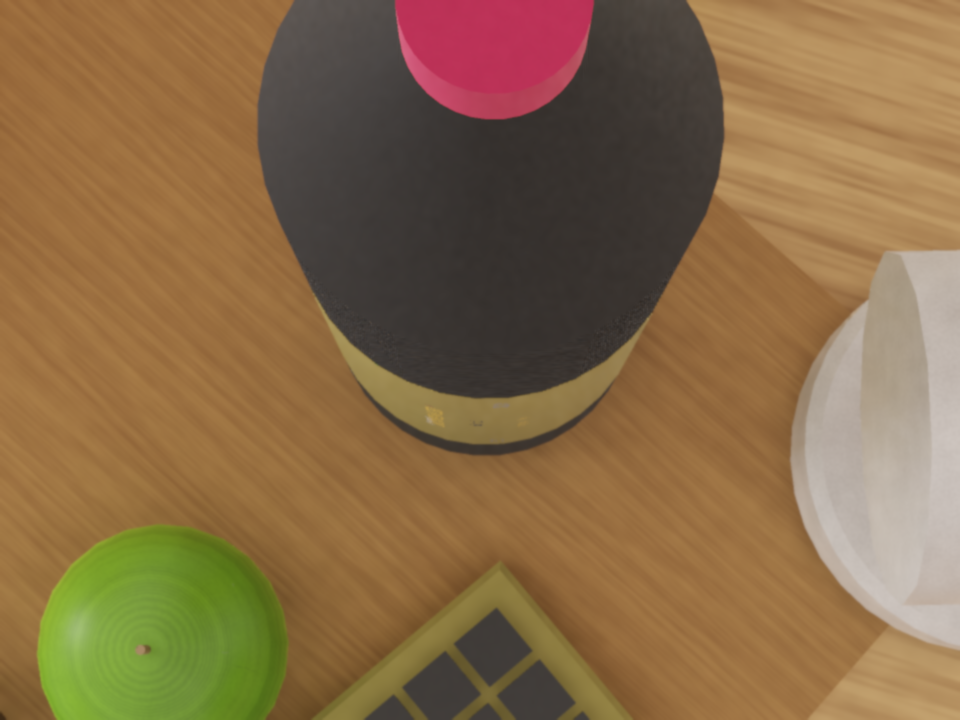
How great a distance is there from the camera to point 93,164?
2.077 feet

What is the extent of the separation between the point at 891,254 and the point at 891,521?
66mm

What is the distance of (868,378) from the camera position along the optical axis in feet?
1.80

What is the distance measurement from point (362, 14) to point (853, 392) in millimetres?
269

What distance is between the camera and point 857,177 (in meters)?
0.63

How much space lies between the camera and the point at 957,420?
0.47m

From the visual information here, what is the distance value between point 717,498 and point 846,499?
47 millimetres

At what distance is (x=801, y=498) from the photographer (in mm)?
608

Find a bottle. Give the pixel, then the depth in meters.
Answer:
(489,196), 0.355 meters

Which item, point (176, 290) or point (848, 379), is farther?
point (176, 290)

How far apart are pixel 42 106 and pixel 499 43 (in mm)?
345

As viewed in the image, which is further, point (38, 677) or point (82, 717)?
point (38, 677)

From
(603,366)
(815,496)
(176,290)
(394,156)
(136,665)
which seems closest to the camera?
(394,156)

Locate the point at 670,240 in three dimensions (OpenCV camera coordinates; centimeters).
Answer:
(3.5, -2.2, 38.8)

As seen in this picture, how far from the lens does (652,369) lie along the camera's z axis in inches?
24.63

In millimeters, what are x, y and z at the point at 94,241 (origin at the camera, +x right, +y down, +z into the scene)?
(-115, -35, 630)

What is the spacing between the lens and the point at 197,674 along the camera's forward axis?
554mm

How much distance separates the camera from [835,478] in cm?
58.6
